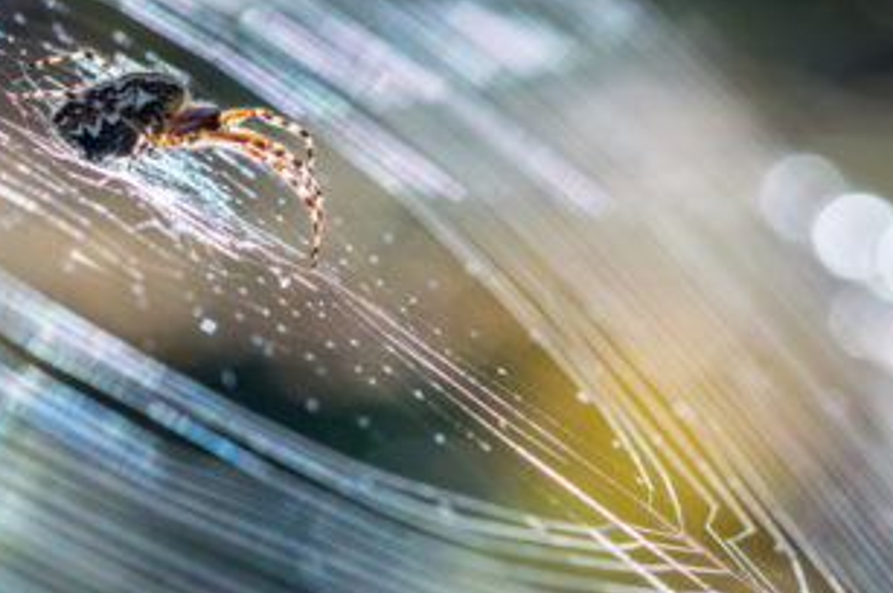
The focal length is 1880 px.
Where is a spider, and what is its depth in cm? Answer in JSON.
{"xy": [173, 126], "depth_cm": 12.0}
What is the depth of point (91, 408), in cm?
10.1
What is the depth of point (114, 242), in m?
0.105
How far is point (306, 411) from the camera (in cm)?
10.2
